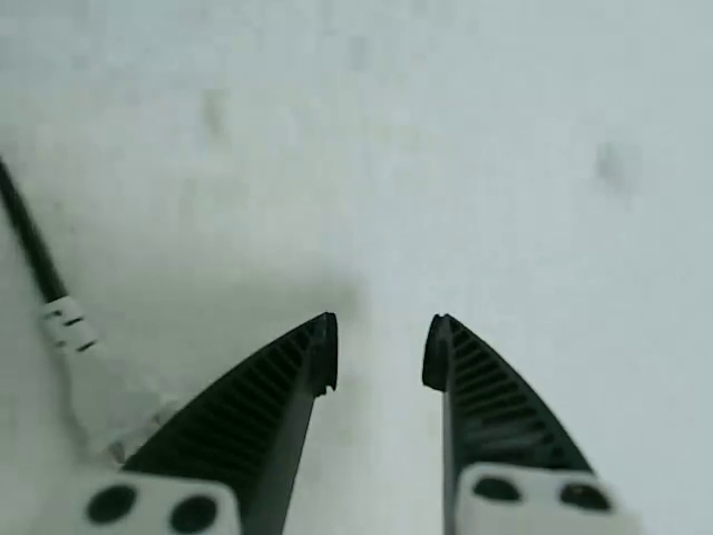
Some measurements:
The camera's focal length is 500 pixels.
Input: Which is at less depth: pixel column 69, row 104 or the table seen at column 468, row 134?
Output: pixel column 69, row 104
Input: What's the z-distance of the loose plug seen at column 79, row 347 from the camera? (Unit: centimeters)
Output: 14.3
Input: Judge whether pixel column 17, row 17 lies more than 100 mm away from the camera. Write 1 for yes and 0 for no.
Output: 1
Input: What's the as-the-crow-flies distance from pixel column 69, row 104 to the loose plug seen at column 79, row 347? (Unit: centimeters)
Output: 7.0
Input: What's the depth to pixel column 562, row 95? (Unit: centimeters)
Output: 18.5
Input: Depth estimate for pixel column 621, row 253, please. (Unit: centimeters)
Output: 18.5
